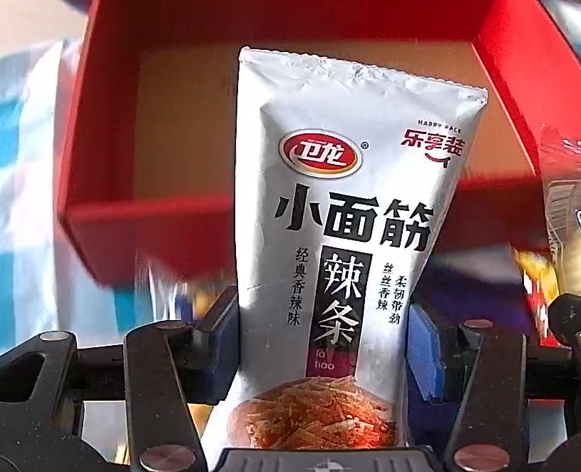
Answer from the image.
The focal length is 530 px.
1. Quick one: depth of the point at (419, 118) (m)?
0.137 m
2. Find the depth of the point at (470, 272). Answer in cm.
27.1 cm
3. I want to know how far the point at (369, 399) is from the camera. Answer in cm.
13.7 cm
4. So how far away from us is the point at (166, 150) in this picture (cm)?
29.6 cm
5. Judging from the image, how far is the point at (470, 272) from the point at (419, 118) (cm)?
15.6 cm
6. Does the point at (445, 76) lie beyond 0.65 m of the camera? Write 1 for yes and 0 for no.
0
